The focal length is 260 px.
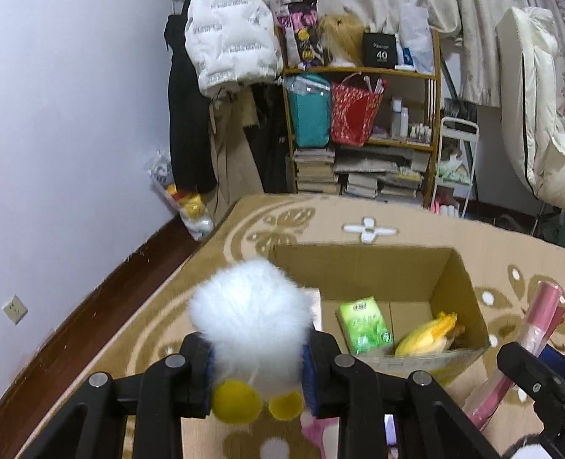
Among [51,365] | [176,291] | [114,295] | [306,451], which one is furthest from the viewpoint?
[114,295]

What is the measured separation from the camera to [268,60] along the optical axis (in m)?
0.778

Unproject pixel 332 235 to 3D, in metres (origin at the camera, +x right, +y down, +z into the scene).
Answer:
(0.101, 0.011, 0.516)

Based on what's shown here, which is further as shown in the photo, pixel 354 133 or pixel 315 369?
pixel 354 133

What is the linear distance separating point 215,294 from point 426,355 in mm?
199

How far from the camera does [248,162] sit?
1.180m

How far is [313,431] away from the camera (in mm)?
203

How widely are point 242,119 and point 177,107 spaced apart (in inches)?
11.75

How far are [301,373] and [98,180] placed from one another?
1.134 m

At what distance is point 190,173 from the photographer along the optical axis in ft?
3.544

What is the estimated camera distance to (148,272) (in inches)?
46.15

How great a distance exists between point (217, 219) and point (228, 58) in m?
0.784

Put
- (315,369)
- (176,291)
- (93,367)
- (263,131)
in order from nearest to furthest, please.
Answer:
(315,369), (93,367), (176,291), (263,131)

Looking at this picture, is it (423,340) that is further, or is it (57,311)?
(57,311)

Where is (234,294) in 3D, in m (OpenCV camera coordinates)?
(-0.017, 0.023, 0.088)

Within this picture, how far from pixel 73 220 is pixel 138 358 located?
0.819 meters

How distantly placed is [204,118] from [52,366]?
4.159 feet

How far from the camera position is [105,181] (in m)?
0.910

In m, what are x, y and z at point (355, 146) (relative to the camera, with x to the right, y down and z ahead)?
(0.351, -0.394, 1.167)

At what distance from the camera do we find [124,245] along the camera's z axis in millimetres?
1065

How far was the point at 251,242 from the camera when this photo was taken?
0.539 metres

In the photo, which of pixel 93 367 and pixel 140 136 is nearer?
pixel 93 367

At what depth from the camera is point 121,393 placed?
56 millimetres
